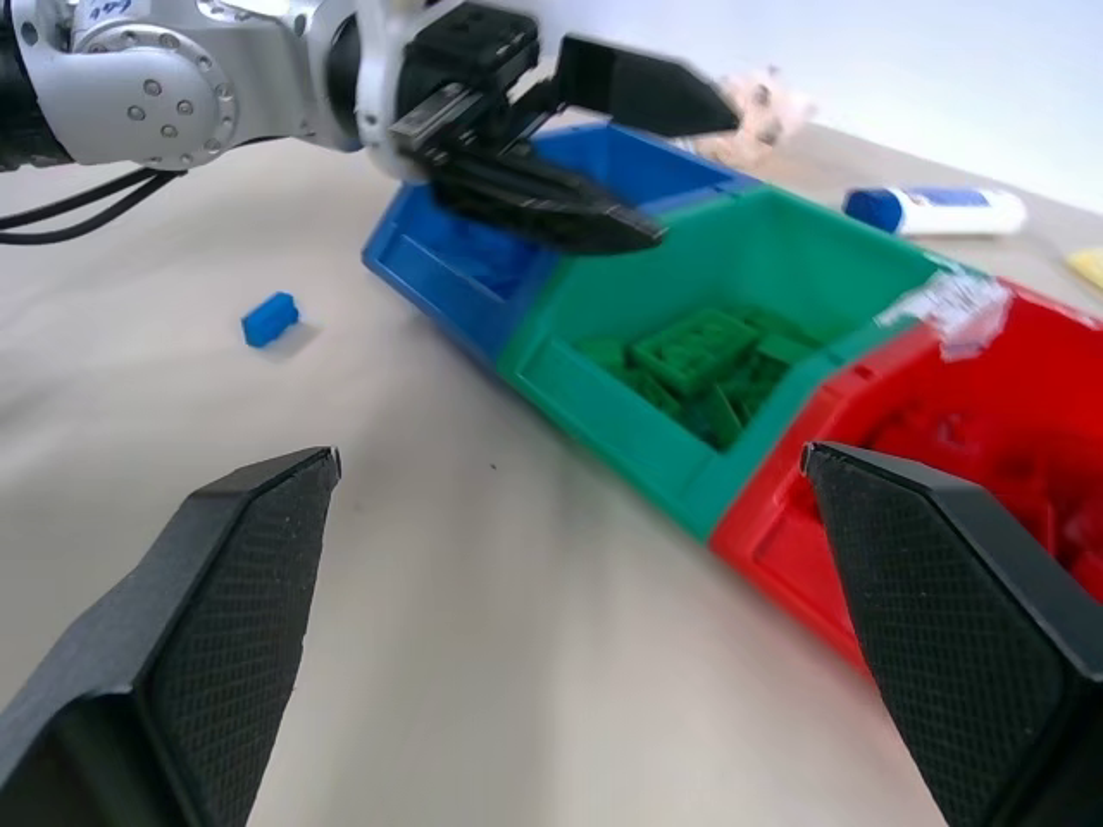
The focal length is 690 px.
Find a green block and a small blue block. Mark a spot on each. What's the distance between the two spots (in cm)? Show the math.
Green block: at (764, 248), depth ≈ 35.6 cm
Small blue block: at (278, 314), depth ≈ 35.0 cm
Offset across the image ≈ 25.4 cm
Depth offset = 35.6 − 35.0 = 0.6 cm
Straight-line distance = √(offset across the image² + depth offset²) = √(25.4² + 0.6²) = 25.4 cm
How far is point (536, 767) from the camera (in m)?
0.195
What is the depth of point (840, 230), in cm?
32.7
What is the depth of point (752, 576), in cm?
22.3
